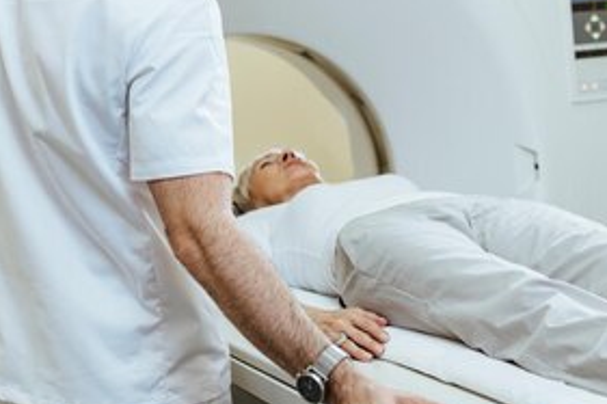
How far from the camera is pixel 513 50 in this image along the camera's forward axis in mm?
2323

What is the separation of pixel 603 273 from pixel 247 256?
1.83 ft

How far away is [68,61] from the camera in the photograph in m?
1.44

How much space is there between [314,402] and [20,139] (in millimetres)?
469

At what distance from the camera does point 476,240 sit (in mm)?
1911

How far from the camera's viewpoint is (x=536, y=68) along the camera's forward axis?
7.72 ft

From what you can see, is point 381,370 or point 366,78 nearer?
point 381,370

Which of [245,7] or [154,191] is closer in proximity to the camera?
[154,191]

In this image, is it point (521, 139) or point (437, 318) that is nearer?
point (437, 318)

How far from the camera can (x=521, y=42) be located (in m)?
2.34

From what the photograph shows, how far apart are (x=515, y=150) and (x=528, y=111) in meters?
0.08

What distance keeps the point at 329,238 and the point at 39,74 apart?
26.5 inches

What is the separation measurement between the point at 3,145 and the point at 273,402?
45cm

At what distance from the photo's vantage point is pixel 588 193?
95.3 inches

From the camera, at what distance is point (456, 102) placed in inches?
91.5

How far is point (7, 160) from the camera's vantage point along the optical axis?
4.95ft

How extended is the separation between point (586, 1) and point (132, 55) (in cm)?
124

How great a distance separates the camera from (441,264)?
1636mm

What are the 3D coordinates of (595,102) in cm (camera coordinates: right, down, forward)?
(56, -19, 241)

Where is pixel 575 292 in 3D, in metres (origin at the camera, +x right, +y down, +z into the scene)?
(0.33, 0.11, 1.53)

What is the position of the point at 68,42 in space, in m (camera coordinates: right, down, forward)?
(-0.26, -0.18, 1.44)
